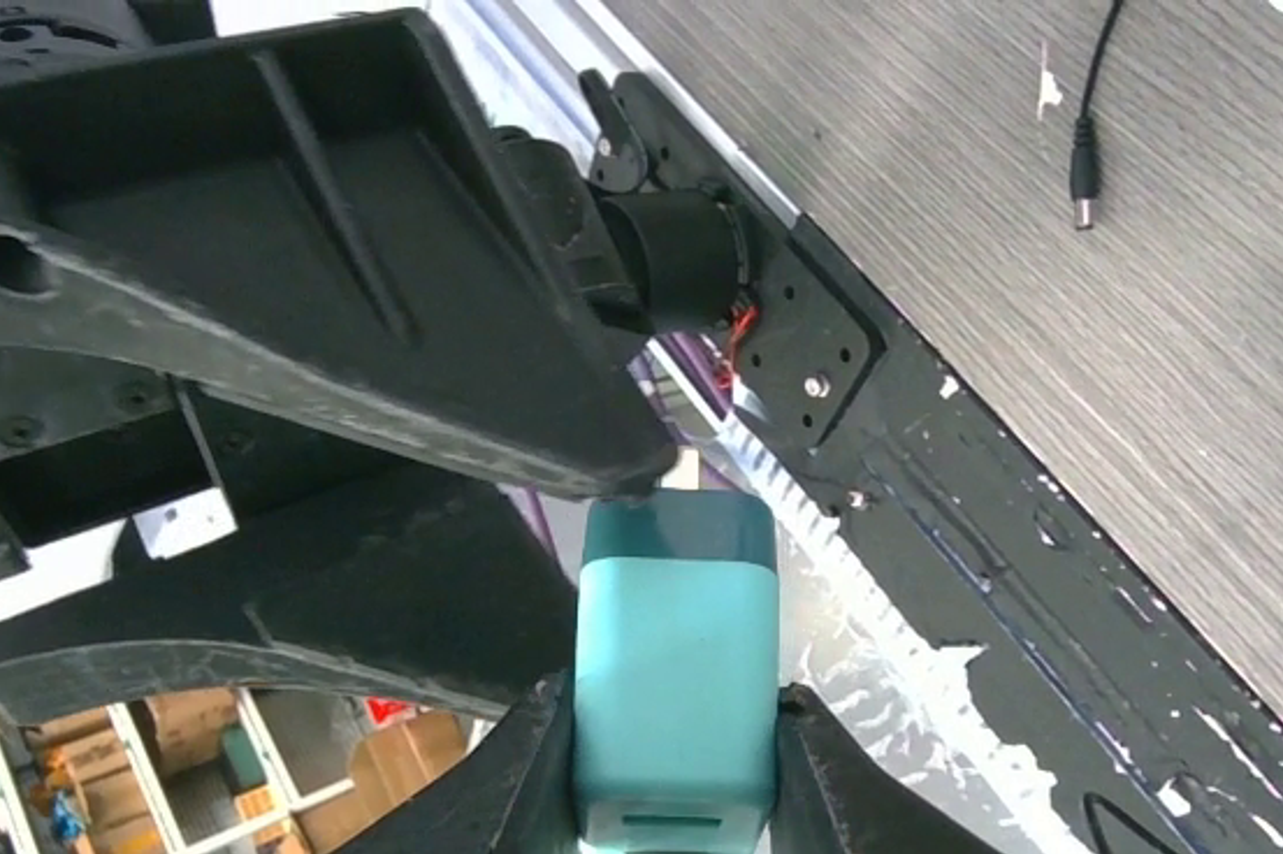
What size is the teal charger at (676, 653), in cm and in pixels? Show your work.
Physical size: about 4.8 cm
Edge pixels: (676, 490), (676, 852)
Size in pixels = 852 - 490 = 362 px
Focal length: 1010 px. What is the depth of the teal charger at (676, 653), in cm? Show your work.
Depth = focal length * physical size / size in pixels = 1010 * 4.8 / 362 = 13.4 cm
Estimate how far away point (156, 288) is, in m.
0.12
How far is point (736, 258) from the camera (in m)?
0.44
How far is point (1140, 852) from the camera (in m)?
0.39
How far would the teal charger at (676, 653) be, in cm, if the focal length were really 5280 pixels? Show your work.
Depth = focal length * physical size / size in pixels = 5280 * 4.8 / 362 = 70.0 cm
